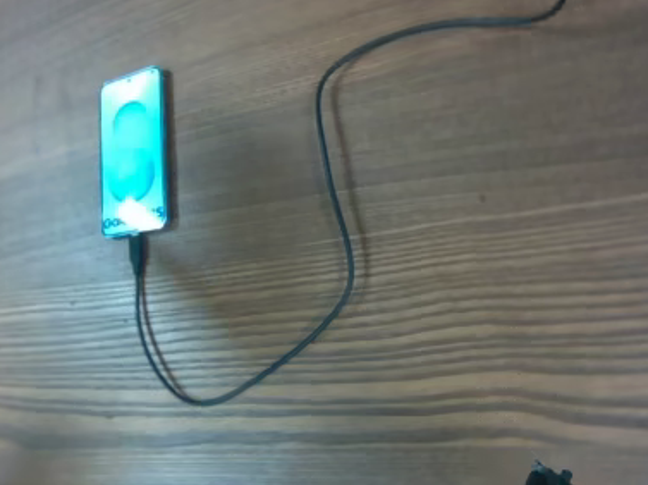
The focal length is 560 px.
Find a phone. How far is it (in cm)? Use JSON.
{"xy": [131, 95], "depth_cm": 49.9}
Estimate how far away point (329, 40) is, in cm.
43.3
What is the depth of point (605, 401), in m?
0.332
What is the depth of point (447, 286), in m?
0.376
